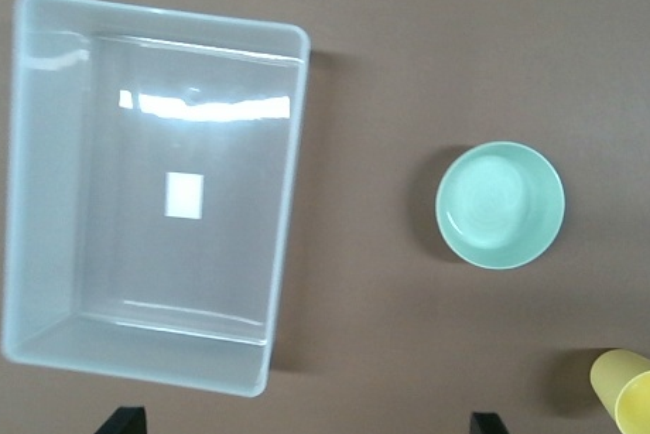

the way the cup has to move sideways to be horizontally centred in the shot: left.
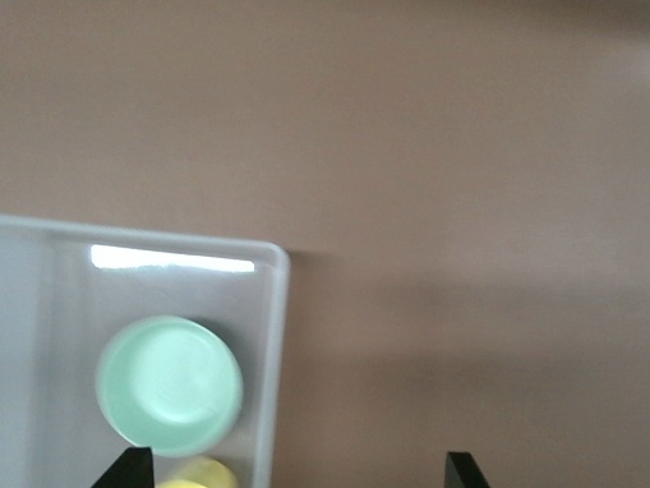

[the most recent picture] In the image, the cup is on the left.
